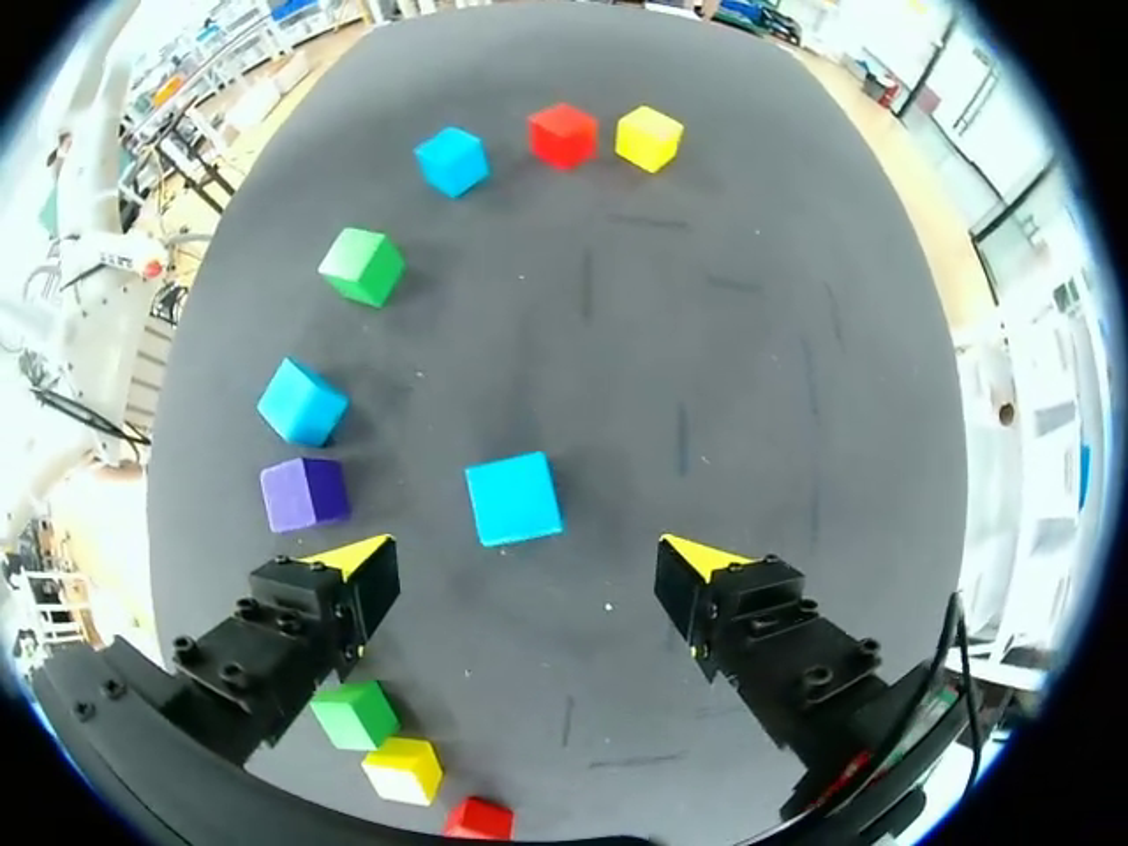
For my lab report, what is the width of the blue cube at pixel column 512, row 489, in meters? 0.030 m
Give me the range from the camera to the purple cube at pixel column 304, row 489. Use meters. 0.134 m
Please report the distance between the lens and the yellow cube at pixel column 647, row 136. Use meters. 0.173 m
quick check: the green cube at pixel column 362, row 265 or the blue cube at pixel column 512, row 489 closer to cam? the blue cube
